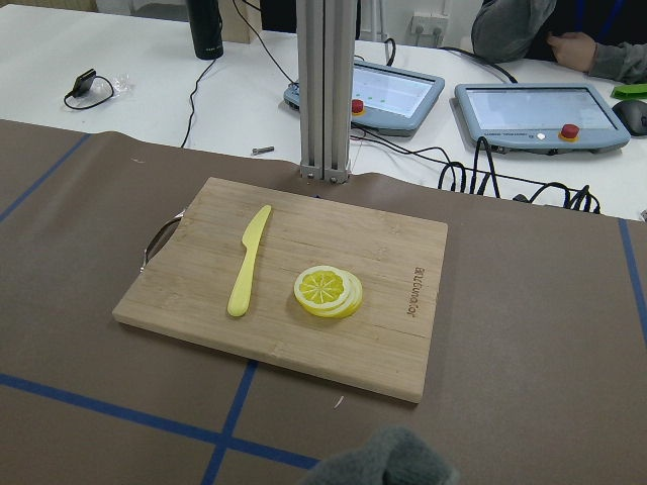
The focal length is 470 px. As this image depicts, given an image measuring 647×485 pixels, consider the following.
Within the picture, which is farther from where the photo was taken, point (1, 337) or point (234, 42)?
point (234, 42)

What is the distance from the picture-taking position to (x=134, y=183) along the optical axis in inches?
26.19

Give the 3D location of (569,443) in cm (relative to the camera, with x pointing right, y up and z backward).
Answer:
(21.9, -18.1, -41.7)

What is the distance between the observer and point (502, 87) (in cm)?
101.3

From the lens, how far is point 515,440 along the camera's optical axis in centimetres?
41.9

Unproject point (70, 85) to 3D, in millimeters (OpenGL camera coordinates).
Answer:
(-585, 358, -1073)

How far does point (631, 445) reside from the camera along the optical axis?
416 mm

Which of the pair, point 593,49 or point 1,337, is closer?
point 1,337

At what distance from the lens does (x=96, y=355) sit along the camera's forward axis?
47.6 centimetres

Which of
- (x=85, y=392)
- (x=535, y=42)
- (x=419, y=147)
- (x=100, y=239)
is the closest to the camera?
(x=85, y=392)

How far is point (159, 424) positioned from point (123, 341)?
10.5cm

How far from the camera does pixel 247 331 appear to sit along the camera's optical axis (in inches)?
18.81

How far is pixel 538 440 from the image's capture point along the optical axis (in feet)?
1.375

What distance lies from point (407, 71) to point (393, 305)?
0.726m

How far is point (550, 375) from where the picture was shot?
463 mm

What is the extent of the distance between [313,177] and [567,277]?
0.350 metres

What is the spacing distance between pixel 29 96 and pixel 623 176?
1.226 metres

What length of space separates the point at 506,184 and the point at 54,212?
70.2cm

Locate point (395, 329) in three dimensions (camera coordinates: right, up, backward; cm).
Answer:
(7.3, -9.1, -48.0)

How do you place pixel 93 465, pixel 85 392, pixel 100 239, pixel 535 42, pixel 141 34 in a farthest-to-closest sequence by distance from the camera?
pixel 141 34, pixel 535 42, pixel 100 239, pixel 85 392, pixel 93 465

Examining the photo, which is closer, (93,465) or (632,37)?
(93,465)

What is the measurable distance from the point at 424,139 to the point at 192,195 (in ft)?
1.601

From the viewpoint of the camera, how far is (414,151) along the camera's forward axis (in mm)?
894
